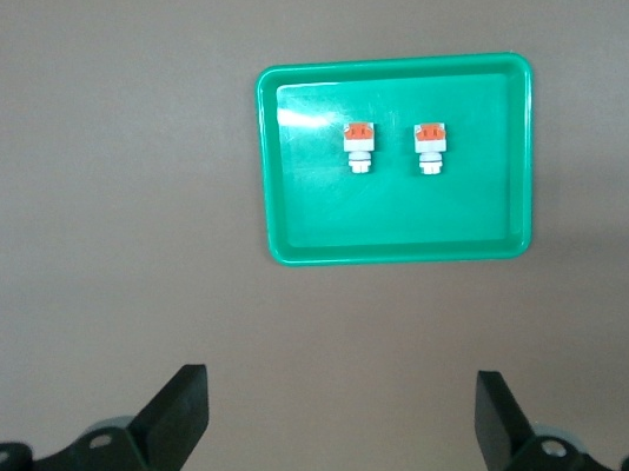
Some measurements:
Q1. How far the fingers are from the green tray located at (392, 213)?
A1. 44.8 cm

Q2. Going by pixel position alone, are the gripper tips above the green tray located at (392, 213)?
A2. no

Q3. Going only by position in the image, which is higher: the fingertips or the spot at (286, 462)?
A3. the fingertips

